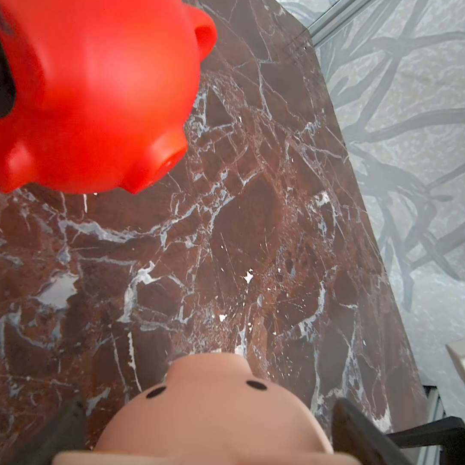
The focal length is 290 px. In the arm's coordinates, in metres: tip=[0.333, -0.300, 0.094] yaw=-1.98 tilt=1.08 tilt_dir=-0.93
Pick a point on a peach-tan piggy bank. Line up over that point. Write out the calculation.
Peach-tan piggy bank: at (216, 441)
Going straight down, the gripper lands at: (207, 414)
Error right in the picture ≈ -0.009 m (measured parallel to the ground, though from here the point appears right of the landing spot)
Error up in the picture ≈ -0.005 m
Picture right, in the arm's axes = (cos(yaw), sin(yaw)) = (cos(-1.98), sin(-1.98)) = (-0.398, -0.917)
Picture up, in the arm's axes = (-sin(yaw), cos(yaw)) = (0.917, -0.398)
Move = error right × picture right + error up × picture up = -0.009 × (-0.398, -0.917) + (-0.005) × (0.917, -0.398) = (-0.001, 0.010) m
New position = tip + move = (0.333, -0.300) + (-0.001, 0.010) = (0.332, -0.290) m
Distance to move = √((-0.001)² + 0.010²) = 0.010 m
Already lined up (within 0.02 m)? 0.010 < 0.02, so yes
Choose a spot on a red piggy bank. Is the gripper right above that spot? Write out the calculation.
Red piggy bank: at (64, 78)
Going straight down, the gripper lands at: (207, 414)
Error right in the picture ≈ -0.063 m
Error up in the picture ≈ 0.086 m
Picture right, in the arm's axes = (cos(yaw), sin(yaw)) = (cos(-1.98), sin(-1.98)) = (-0.398, -0.917)
Picture up, in the arm's axes = (-sin(yaw), cos(yaw)) = (0.917, -0.398)
Move = error right × picture right + error up × picture up = -0.063 × (-0.398, -0.917) + 0.086 × (0.917, -0.398) = (0.104, 0.024) m
New position = tip + move = (0.333, -0.300) + (0.104, 0.024) = (0.437, -0.276) m
Distance to move = √(0.104² + 0.024²) = 0.107 m
Lined up (within 0.02 m)? 0.107 ≥ 0.02, so no
